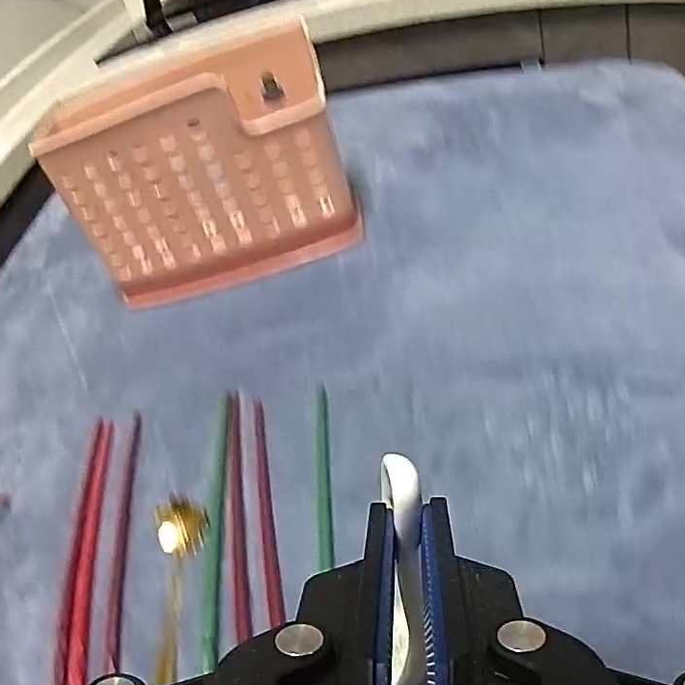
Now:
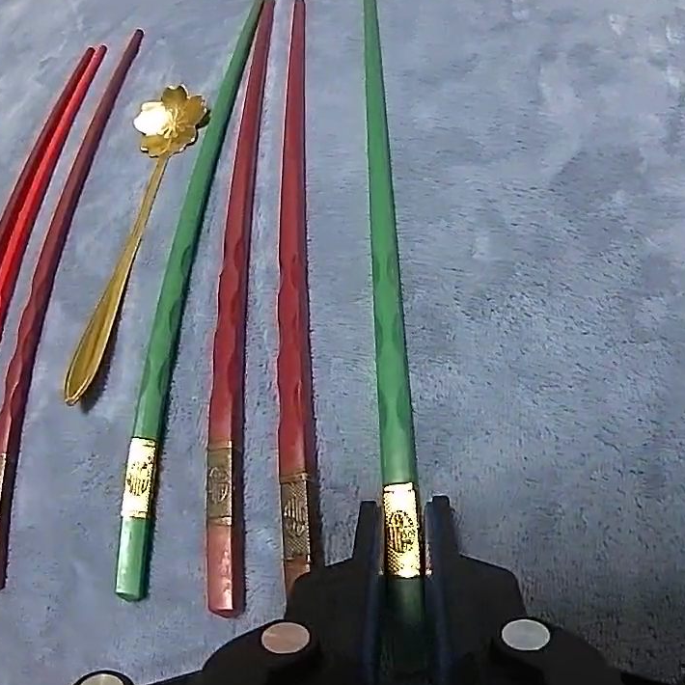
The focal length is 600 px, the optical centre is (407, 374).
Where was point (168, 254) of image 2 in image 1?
[199, 637]
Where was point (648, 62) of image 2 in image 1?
[510, 461]
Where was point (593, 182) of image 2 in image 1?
hidden
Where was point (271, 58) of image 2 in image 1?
[244, 470]
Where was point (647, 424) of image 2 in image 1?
out of view
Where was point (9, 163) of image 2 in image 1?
[55, 524]
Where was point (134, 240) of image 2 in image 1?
[174, 623]
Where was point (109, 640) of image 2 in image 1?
out of view
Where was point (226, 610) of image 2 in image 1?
out of view
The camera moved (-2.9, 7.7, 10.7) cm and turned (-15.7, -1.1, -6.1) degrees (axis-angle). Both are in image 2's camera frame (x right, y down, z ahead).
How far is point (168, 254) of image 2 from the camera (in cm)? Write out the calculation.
In image 1: (199, 637)
Lens distortion: too large to triangulate
Estimated depth: about 17.0 cm
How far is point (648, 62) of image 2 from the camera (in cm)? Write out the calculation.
In image 1: (510, 461)
Lens distortion: too large to triangulate
Estimated depth: about 17.2 cm
